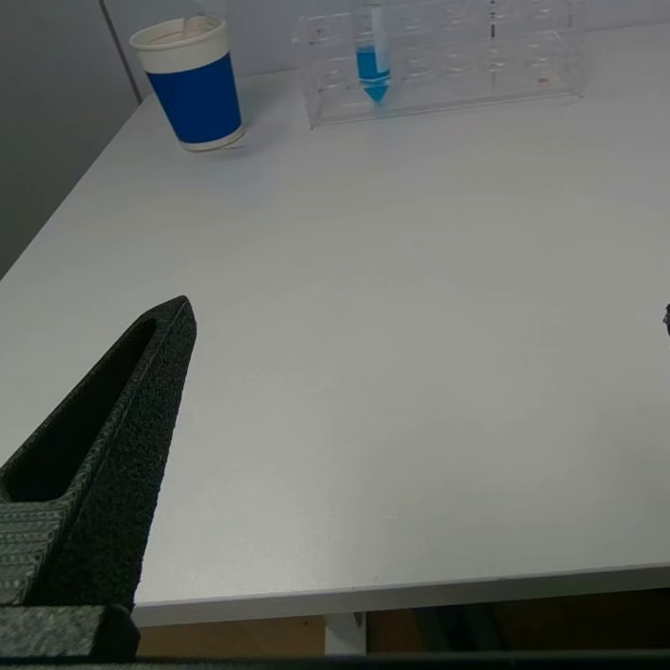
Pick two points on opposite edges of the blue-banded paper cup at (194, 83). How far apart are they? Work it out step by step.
Physical size ~ 6.3 cm
Edges: (155, 91), (234, 77)
Size in the image = sqrt((234 - 155)**2 + (91 - 77)**2) = 80 px
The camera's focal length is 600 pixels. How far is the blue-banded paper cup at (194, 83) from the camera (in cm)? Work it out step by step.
Distance from the camera = focal length * physical size / size in the image = 600 * 6.3 / 80 = 47.2 cm
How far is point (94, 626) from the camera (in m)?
0.06
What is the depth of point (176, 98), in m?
0.48
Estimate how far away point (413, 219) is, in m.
0.39
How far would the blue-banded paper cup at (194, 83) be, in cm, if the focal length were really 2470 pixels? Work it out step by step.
Distance from the camera = focal length * physical size / size in the image = 2470 * 6.3 / 80 = 194.5 cm
